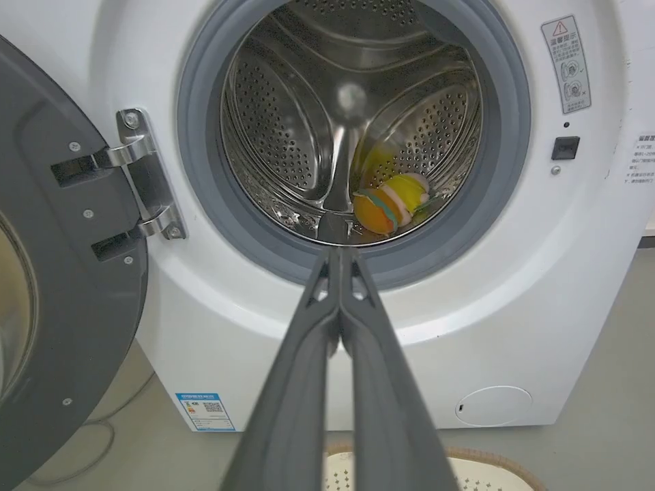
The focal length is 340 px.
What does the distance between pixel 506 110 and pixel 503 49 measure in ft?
0.17

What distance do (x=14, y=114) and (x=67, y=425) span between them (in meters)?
0.30

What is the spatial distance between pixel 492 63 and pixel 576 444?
23.76 inches

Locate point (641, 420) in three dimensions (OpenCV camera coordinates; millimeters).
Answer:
(541, 304, 525)

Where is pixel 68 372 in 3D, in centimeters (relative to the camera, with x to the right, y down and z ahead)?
(-25.3, 12.4, 33.3)

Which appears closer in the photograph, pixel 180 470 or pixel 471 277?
pixel 471 277

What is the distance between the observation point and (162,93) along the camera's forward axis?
311 mm

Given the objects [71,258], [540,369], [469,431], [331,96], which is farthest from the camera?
[331,96]

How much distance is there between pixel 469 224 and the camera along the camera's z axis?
35.6cm

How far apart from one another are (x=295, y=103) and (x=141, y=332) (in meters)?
0.50

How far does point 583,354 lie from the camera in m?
0.42

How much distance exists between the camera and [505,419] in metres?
0.52

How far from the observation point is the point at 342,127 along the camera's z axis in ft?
2.29

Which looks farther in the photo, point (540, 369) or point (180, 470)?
point (180, 470)

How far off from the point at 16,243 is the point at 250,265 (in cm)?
21.2

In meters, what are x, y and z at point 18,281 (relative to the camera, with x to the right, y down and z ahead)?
(-0.249, 0.029, 0.274)

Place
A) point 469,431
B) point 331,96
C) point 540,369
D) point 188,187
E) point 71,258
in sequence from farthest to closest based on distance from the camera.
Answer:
point 331,96 > point 469,431 > point 540,369 > point 188,187 > point 71,258

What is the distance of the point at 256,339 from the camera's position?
0.45 metres

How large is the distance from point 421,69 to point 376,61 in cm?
8.9

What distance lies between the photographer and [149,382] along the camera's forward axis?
0.74 m

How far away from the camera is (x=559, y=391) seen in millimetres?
471

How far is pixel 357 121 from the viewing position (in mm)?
687

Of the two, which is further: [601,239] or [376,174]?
[376,174]
